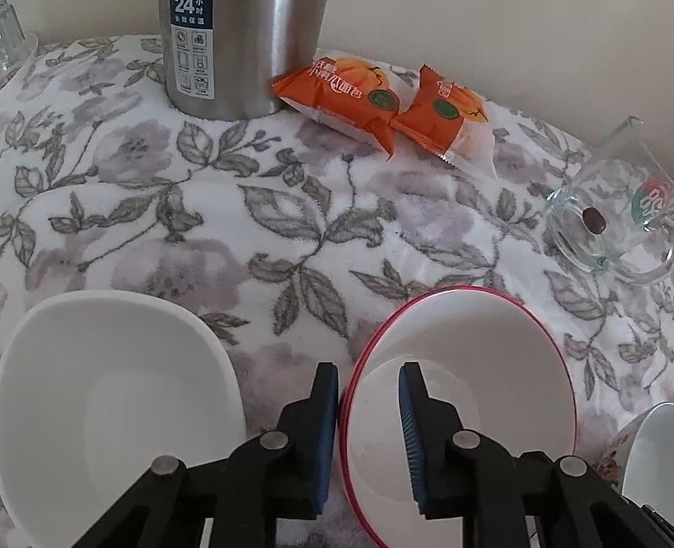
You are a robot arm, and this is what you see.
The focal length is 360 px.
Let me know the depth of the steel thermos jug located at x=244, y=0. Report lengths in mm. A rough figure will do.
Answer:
Approx. 162 mm
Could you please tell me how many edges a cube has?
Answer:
Twelve edges.
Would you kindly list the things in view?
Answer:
There are two white bowls, two wrapped snacks, a silver metal container, clear glassware, part of a flower-patterned cup or bowl, a floral cloth and a black gripper.
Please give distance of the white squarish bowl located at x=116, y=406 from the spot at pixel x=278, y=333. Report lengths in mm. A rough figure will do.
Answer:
Approx. 96 mm
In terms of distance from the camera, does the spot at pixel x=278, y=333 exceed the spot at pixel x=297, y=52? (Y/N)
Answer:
N
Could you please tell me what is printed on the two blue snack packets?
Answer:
The packets are orange, not blue.
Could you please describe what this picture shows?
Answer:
A dark gripper reaches over a floral-patterned cloth set with white bowls, packaged snacks, a metal container and glassware.
